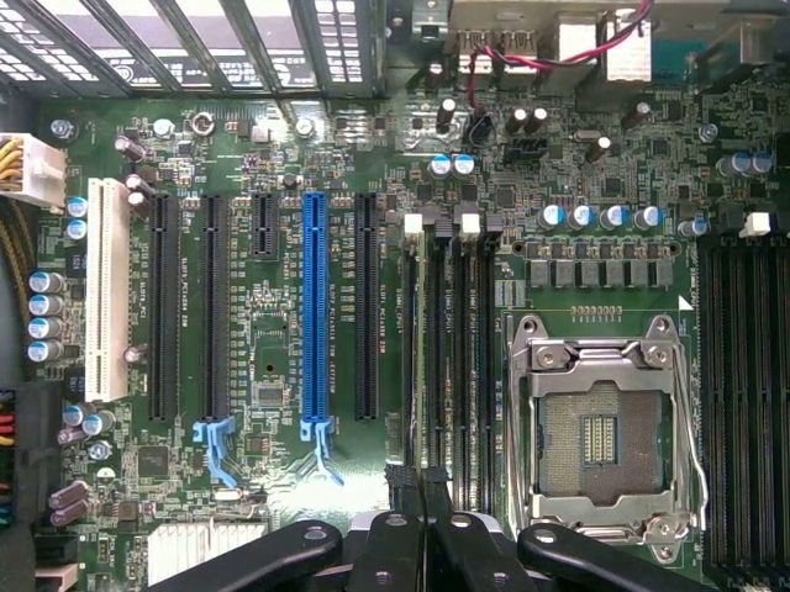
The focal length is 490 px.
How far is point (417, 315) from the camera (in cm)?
20.0
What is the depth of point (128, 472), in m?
0.20
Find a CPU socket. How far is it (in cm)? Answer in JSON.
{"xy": [610, 459], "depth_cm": 20.0}
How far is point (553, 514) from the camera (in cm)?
19.6
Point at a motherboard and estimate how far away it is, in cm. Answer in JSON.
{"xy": [319, 295], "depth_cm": 19.6}
